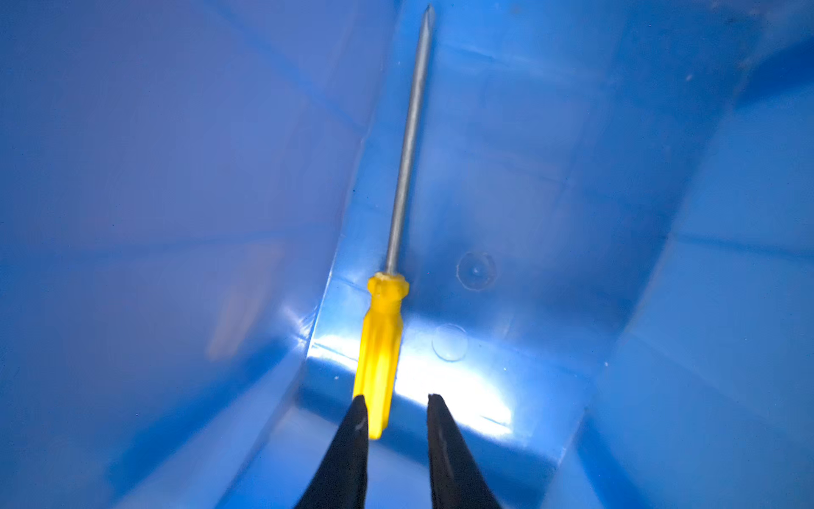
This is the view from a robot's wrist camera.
fingertips to the yellow-handled screwdriver near (380, 352) along approach axis: 2.7 cm
